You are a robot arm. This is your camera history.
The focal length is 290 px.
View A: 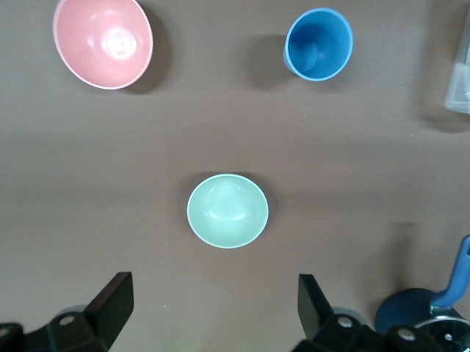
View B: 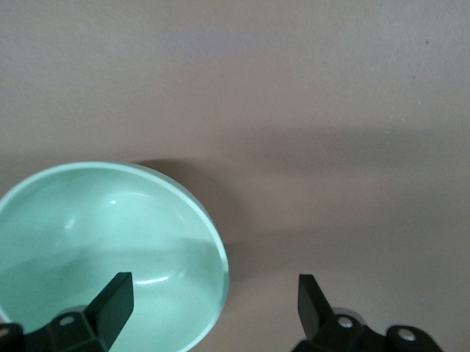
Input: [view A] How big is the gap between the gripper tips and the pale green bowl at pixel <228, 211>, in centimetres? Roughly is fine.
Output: 36 centimetres
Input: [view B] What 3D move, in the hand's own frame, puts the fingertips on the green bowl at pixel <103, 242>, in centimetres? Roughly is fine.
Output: 8 centimetres to the left, then 1 centimetre up, then 4 centimetres forward
